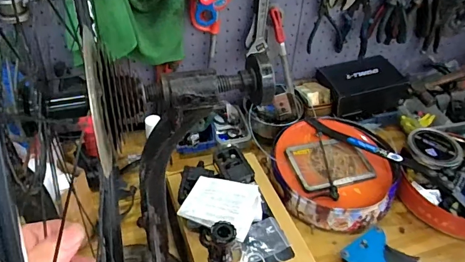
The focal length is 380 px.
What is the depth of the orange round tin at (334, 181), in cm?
92.7
